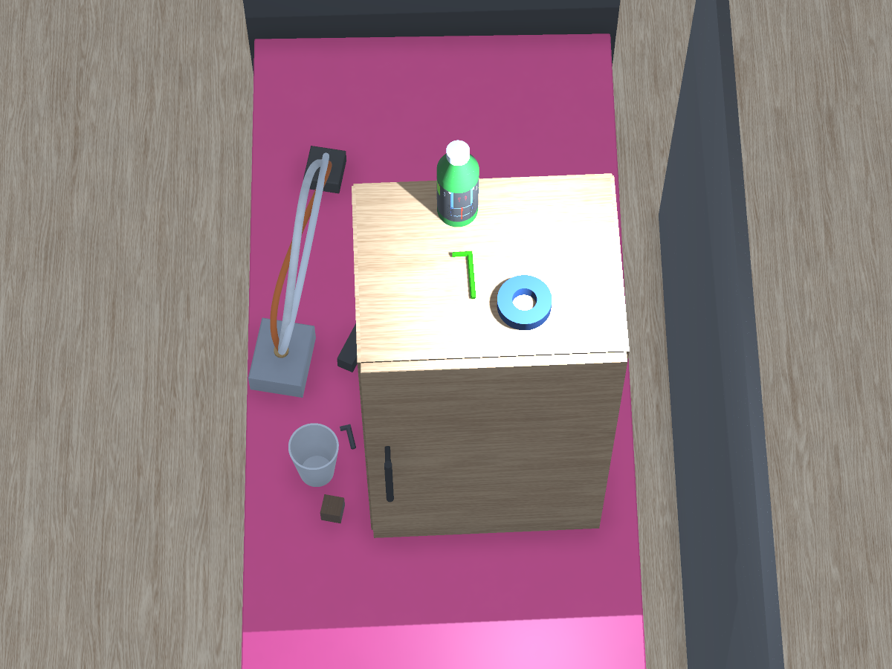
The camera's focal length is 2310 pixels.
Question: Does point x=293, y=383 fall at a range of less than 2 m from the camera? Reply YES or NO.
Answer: NO

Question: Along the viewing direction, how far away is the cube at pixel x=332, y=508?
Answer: ~3.50 m

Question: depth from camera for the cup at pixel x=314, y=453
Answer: ~3.56 m

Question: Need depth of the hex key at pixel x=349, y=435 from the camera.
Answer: ~3.58 m

